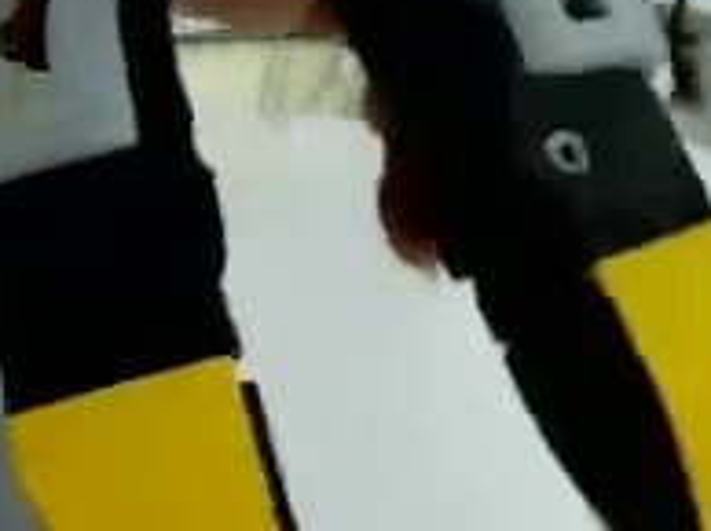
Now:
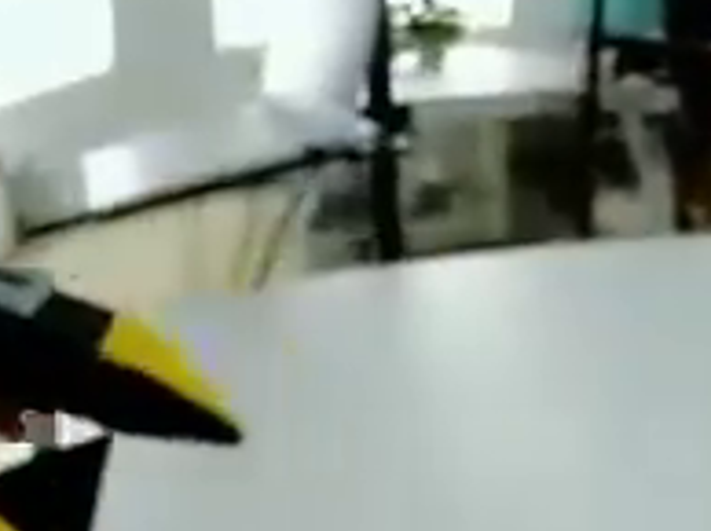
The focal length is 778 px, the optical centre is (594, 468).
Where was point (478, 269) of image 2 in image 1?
hidden
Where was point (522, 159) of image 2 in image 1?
hidden
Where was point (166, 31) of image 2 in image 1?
out of view
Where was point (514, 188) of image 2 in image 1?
hidden
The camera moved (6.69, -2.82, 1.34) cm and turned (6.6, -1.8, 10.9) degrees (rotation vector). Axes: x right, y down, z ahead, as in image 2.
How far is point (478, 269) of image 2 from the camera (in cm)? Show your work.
Match in image 1: hidden, so can't triangulate
Estimated depth: about 67.1 cm
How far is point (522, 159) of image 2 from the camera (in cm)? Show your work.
Match in image 1: hidden, so can't triangulate
Estimated depth: about 251.5 cm
